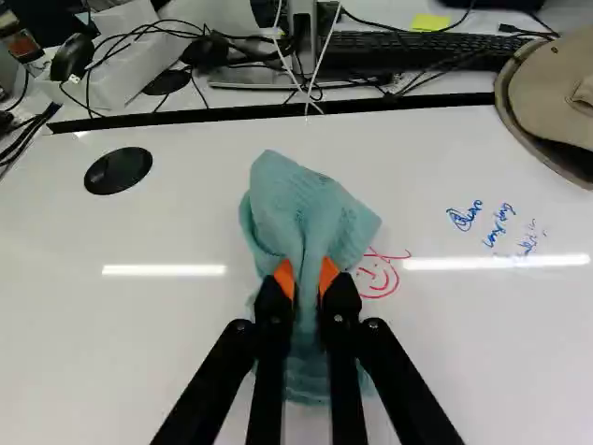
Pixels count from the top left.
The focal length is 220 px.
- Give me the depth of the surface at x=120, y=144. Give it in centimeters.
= 33.7
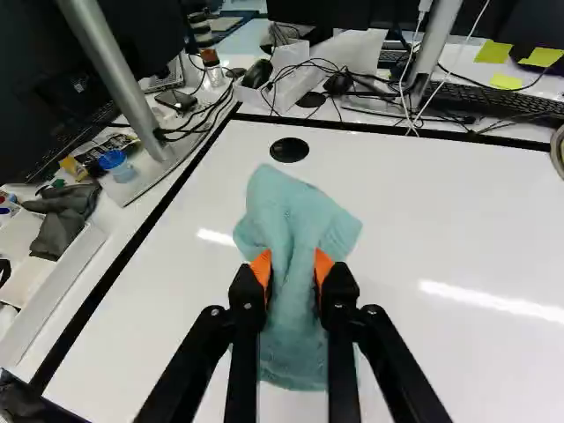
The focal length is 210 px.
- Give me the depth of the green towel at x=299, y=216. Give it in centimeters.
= 17.8
